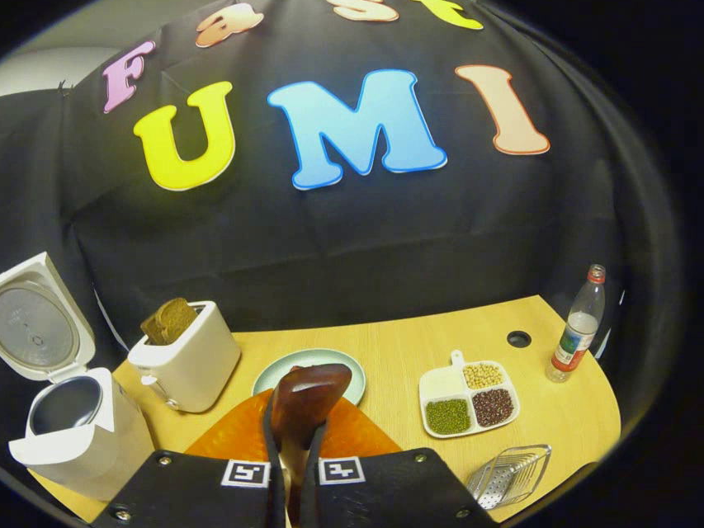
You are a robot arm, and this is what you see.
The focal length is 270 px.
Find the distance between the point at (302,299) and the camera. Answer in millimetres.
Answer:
633
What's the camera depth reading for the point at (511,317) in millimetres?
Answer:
498
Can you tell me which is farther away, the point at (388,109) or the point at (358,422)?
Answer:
point at (388,109)
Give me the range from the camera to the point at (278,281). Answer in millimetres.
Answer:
621
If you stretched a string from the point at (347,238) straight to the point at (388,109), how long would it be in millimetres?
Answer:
347
